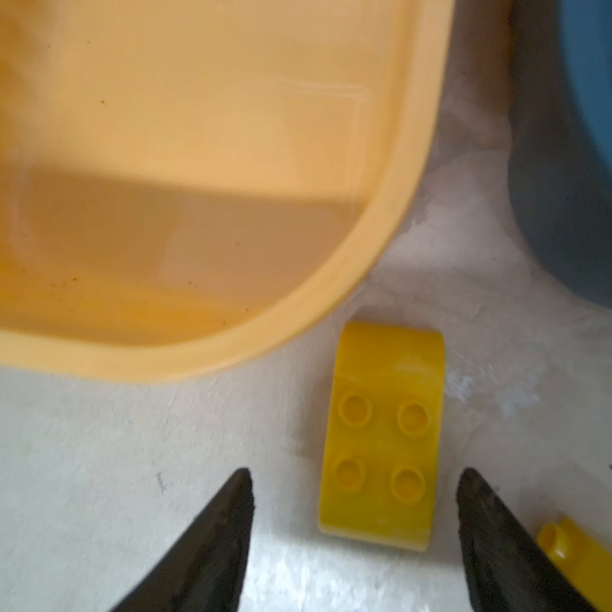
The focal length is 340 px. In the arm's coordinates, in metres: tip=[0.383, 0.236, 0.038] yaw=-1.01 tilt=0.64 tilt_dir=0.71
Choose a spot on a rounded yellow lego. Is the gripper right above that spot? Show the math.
Rounded yellow lego: pixel (383, 434)
Where the gripper would land: (352, 497)
Gap right in the image: about 0.009 m
Gap up in the image: about 0.016 m
Image right, in the arm's axes = (cos(yaw), sin(yaw)) = (cos(-1.01), sin(-1.01)) = (0.532, -0.847)
Image up, in the arm's axes = (-sin(yaw), cos(yaw)) = (0.847, 0.532)
Move = gap right * image right + gap up * image up = 0.009 * (0.532, -0.847) + 0.016 * (0.847, 0.532) = (0.018, 0.001) m
Target = tip + move = (0.383, 0.236) + (0.018, 0.001) = (0.401, 0.237) m
Distance to move = sqrt(0.018^2 + 0.001^2) = 0.018 m
Lined up (within 0.02 m)? 0.018 < 0.02, so yes
